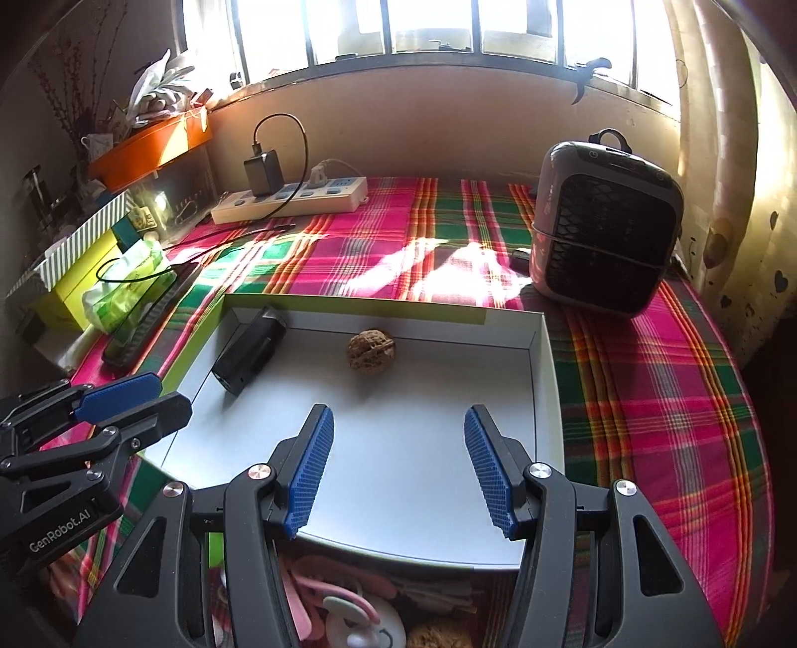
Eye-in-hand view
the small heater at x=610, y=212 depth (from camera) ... 15.6 centimeters.
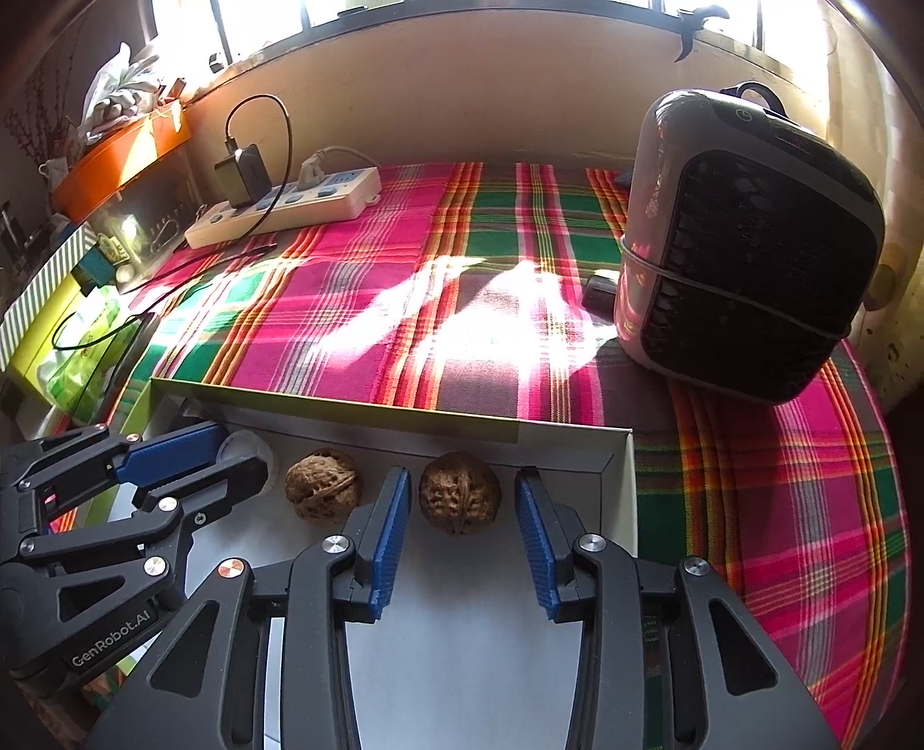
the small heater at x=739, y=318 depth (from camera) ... 10.4 centimeters.
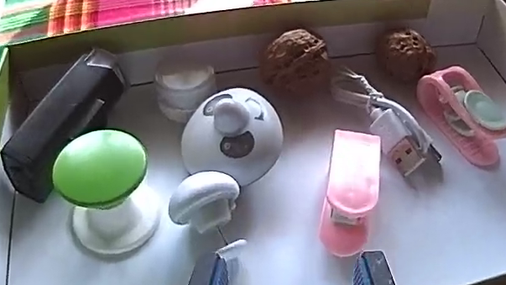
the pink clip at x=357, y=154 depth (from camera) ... 18.2 centimeters.
